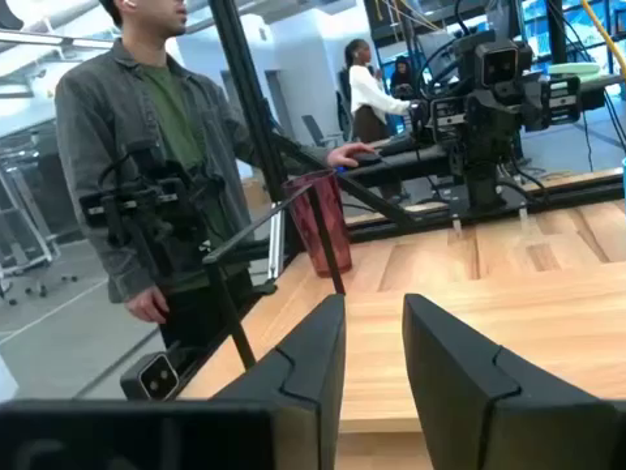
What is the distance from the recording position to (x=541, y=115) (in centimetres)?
48.9

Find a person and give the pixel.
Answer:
(188, 115)

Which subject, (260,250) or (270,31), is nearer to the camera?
(260,250)

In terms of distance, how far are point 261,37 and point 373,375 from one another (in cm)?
483.3

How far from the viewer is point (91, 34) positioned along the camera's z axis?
4404mm

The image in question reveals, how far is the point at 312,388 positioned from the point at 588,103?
1.961ft

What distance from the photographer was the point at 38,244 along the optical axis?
184.70 inches

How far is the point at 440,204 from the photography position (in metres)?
0.861

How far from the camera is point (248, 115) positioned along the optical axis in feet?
2.548

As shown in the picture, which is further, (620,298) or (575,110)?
(575,110)

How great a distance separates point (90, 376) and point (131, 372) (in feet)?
7.726

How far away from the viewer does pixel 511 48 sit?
51.3 centimetres

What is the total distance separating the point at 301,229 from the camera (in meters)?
0.674

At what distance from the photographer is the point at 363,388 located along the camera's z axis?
0.325 metres

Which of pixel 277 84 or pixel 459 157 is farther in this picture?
pixel 277 84

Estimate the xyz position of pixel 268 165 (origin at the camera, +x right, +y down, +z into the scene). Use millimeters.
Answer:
(-82, -130, 801)

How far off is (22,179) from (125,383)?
5.092 metres

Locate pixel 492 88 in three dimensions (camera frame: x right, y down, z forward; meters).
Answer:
(0.232, -0.189, 0.531)
